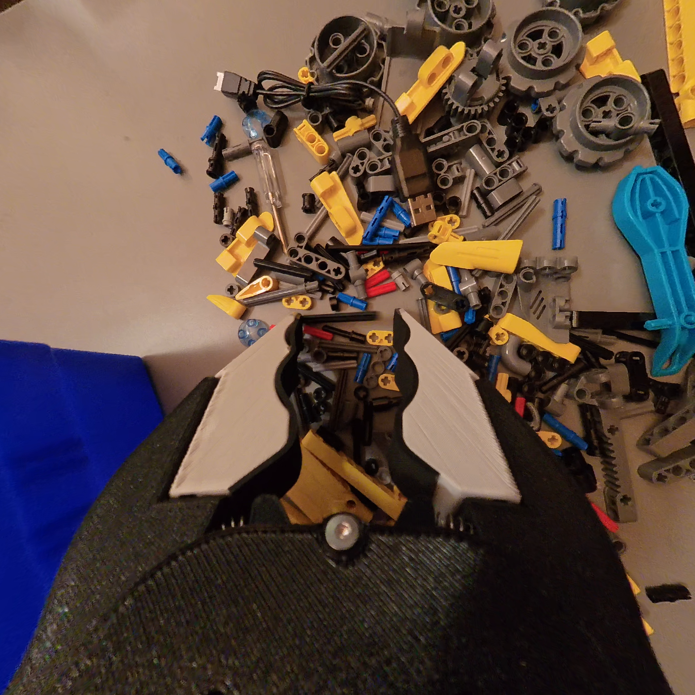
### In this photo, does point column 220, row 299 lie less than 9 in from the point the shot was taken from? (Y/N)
Y

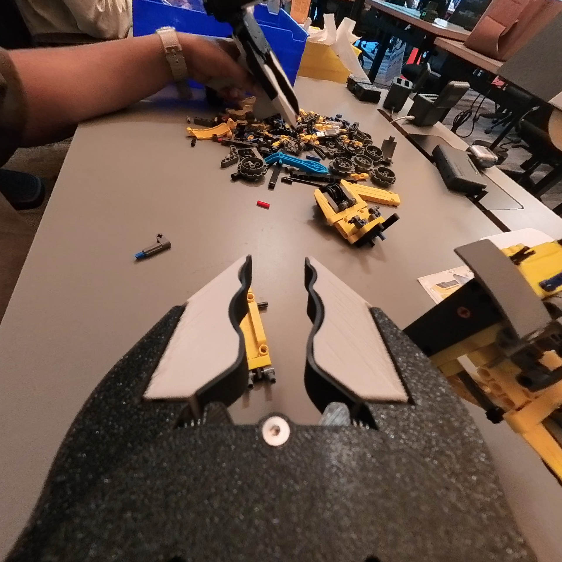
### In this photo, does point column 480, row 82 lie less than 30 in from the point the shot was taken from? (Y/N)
N

